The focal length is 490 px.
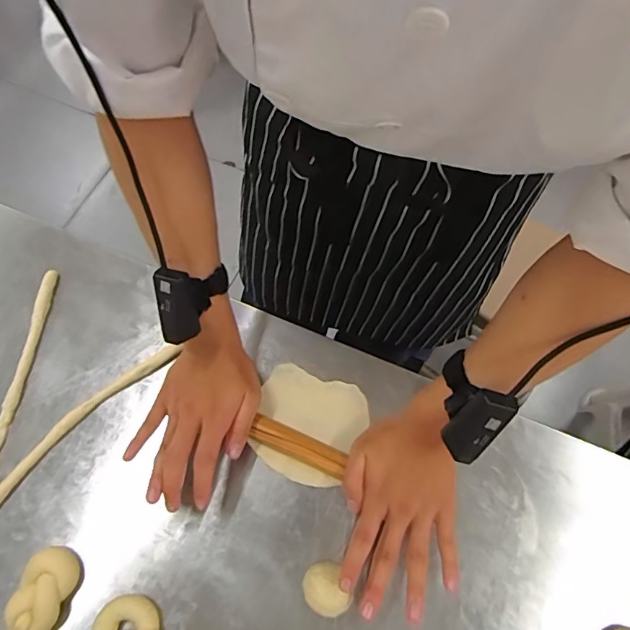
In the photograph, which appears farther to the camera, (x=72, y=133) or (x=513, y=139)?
(x=72, y=133)

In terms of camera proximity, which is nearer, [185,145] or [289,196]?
[185,145]

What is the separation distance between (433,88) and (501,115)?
1.84 inches

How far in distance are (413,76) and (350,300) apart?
1.852 feet

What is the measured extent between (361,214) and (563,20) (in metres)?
0.379

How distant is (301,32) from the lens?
255 mm

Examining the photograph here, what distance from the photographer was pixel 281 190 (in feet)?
2.017

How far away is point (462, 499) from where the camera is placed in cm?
52.7

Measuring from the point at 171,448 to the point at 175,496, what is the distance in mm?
45

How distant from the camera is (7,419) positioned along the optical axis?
0.560 m

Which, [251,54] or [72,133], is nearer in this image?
[251,54]

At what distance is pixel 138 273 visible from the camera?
2.092 ft

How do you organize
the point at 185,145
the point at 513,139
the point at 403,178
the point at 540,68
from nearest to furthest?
1. the point at 540,68
2. the point at 513,139
3. the point at 185,145
4. the point at 403,178

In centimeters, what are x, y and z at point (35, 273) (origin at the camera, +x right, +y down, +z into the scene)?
(-36.6, -5.5, 63.6)

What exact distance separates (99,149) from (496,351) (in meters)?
1.725

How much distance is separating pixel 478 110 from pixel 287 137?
0.297 meters

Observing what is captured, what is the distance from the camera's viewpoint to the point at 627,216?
305 mm

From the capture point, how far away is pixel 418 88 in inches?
10.81

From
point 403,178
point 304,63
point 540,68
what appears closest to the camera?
point 540,68

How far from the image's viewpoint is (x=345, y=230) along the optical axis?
62.8cm

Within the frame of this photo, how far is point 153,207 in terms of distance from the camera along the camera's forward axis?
43.2 cm

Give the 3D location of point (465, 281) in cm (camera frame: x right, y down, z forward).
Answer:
(21.3, -4.9, 69.9)

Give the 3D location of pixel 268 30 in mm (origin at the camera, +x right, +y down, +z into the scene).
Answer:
(-26, -159, 266)
